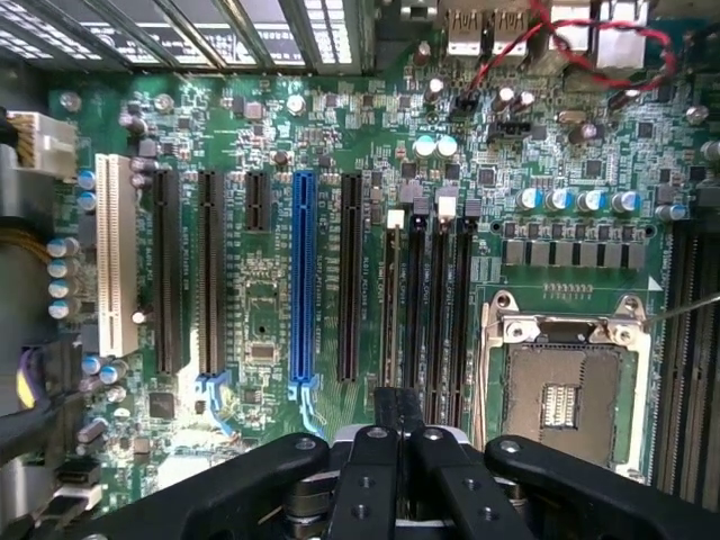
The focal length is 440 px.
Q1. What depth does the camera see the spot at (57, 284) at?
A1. 19.2 centimeters or so.

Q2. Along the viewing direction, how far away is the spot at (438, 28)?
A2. Its depth is about 18.0 centimeters.

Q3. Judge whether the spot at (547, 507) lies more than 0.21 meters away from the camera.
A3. no

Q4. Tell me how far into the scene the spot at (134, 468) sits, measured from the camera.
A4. Maybe 20.7 centimeters.

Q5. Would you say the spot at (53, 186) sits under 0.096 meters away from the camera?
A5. no

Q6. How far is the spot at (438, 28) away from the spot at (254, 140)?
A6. Around 8.9 centimeters, point to point.

